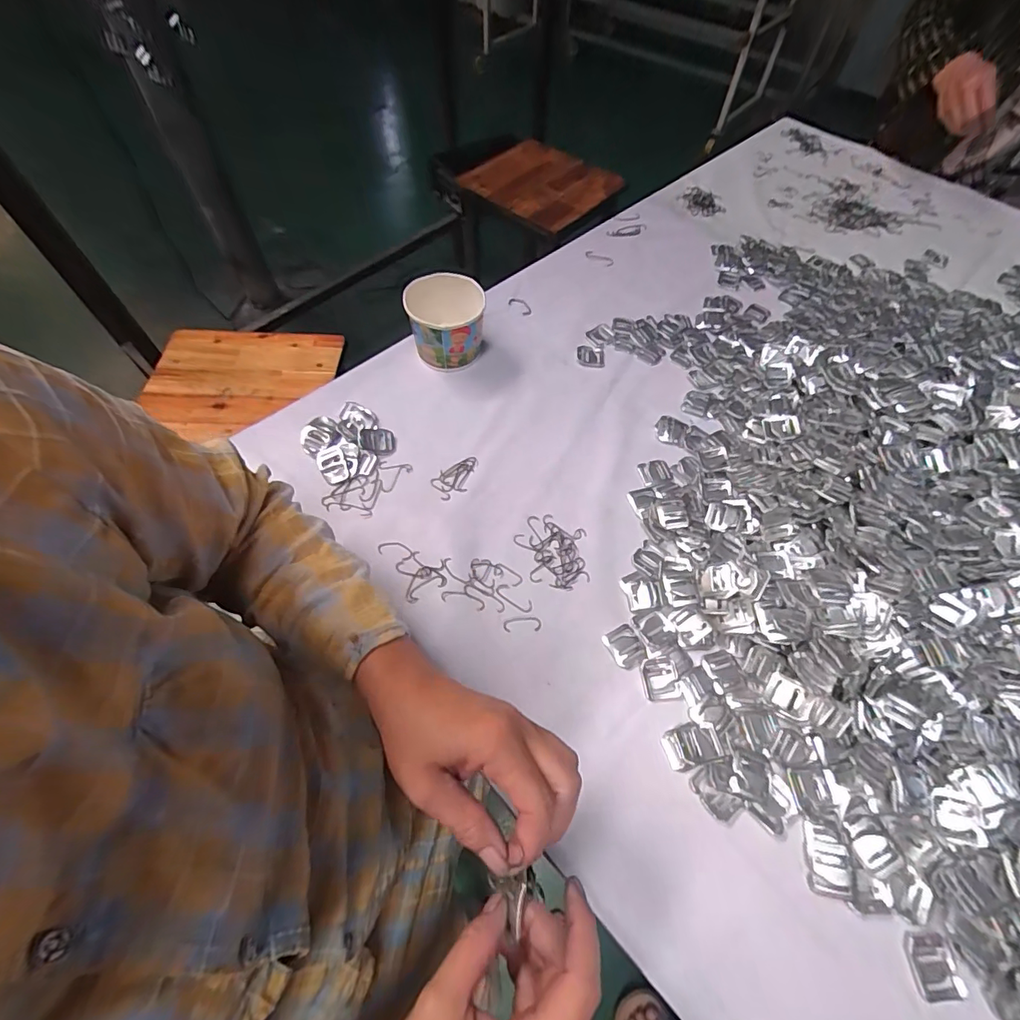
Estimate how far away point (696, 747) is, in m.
0.38
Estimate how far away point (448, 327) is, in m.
0.54
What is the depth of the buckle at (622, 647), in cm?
43.1
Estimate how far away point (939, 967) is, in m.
0.33
